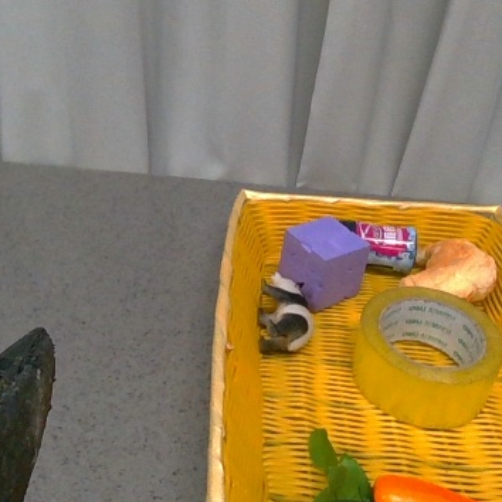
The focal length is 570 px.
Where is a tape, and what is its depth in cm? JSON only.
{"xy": [424, 394], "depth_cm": 40.9}
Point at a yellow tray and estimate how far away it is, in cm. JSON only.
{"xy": [270, 400], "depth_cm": 43.8}
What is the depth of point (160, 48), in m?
0.689
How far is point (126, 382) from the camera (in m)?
0.458
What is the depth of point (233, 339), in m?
0.422
